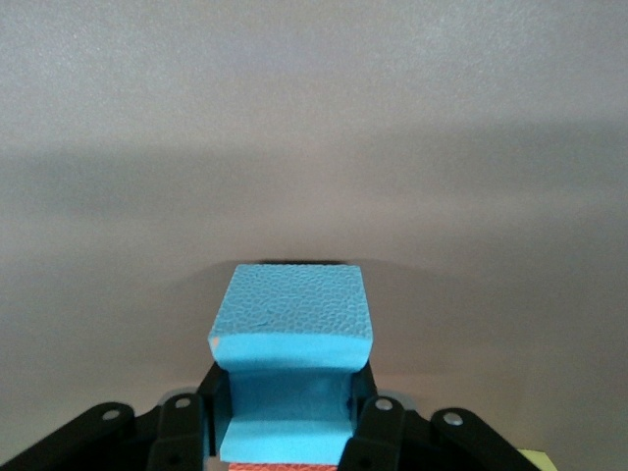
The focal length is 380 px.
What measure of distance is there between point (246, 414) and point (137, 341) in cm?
10.2

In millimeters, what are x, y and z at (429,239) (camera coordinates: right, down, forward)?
(56, 0, 191)

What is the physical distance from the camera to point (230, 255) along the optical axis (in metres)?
0.195

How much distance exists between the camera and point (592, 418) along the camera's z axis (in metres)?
0.230

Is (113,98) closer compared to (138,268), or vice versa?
(113,98)

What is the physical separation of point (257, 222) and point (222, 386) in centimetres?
8.1

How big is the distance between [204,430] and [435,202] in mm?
138

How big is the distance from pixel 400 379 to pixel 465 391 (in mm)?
40

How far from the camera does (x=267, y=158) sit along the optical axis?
177 millimetres

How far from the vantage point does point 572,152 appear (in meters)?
0.176

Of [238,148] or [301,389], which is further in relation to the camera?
[238,148]

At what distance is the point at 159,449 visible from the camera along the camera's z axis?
0.088m

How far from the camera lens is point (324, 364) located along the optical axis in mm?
135

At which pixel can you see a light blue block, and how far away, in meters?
[290, 324], 0.134 meters

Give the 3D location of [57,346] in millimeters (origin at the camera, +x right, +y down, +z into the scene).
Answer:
(-148, 61, 215)

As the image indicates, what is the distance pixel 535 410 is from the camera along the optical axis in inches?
8.97

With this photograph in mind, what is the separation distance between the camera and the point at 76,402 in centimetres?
22.9

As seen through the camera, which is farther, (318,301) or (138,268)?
(138,268)
